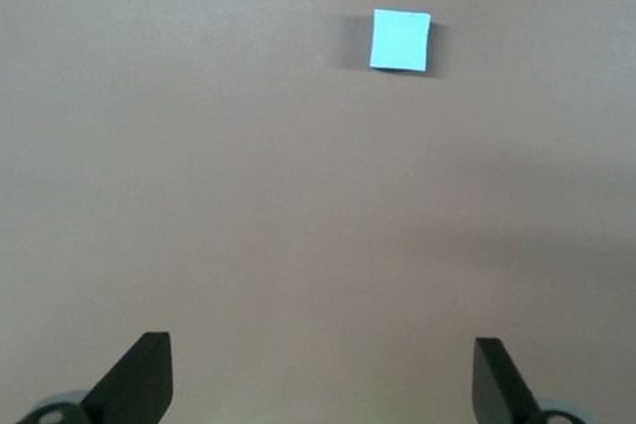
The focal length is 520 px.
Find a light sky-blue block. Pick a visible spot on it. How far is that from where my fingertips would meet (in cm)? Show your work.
Where the fingertips would meet: pixel (323, 366), depth: about 16.4 cm
Light sky-blue block: pixel (399, 40), depth: about 54.2 cm
Ahead = object depth - fingertip depth = 54.2 - 16.4 = 37.8 cm
Right of the fingertips: about 5.7 cm
Down from the fingertips: about -20.2 cm
Straight-line distance = sqrt(ahead^2 + right^2 + down^2) = sqrt(37.8^2 + 5.7^2 + (-20.2)^2) = 43.2 cm
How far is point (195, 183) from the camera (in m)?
0.64
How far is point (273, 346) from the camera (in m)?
0.68
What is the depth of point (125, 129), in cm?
63.3
